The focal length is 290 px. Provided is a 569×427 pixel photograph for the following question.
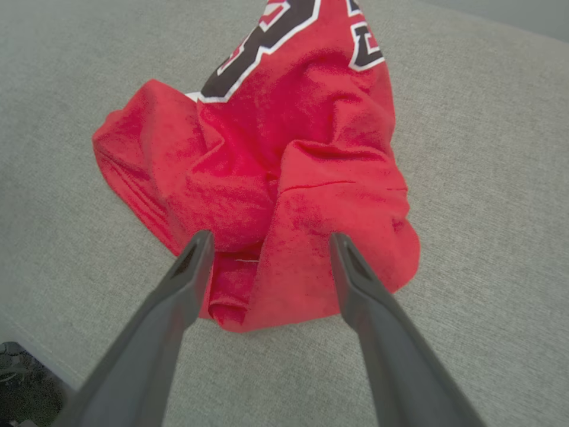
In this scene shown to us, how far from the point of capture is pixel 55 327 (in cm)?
18.2

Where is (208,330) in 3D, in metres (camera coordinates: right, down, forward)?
(-0.047, 0.073, 0.179)

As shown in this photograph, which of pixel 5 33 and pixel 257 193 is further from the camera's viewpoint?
pixel 5 33

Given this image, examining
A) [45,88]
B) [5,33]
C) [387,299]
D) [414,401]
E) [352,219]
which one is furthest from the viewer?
[5,33]

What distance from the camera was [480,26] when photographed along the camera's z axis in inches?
12.17

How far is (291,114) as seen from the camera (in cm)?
15.4

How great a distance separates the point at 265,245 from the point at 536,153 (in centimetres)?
22.5

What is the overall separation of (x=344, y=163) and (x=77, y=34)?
0.344 meters

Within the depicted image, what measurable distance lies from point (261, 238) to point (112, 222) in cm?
12.8

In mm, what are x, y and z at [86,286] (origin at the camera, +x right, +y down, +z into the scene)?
(-138, 52, 192)

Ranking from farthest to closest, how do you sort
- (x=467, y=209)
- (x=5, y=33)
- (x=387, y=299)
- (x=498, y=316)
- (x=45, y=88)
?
(x=5, y=33), (x=45, y=88), (x=467, y=209), (x=498, y=316), (x=387, y=299)

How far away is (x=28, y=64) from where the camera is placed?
0.278 metres

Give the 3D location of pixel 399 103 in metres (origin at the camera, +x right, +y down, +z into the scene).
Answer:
(0.093, -0.090, 0.244)

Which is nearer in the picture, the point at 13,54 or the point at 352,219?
the point at 352,219

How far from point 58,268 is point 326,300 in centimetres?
19.3

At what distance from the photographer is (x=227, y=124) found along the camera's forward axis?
0.538 ft

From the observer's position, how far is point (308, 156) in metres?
0.147

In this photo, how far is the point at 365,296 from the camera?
80 mm

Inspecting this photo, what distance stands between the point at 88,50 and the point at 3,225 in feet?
0.639

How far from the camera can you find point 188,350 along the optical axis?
6.91 inches

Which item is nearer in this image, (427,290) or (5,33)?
(427,290)

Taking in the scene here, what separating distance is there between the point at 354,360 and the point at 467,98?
22.5 centimetres

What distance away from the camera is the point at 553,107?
0.820 ft
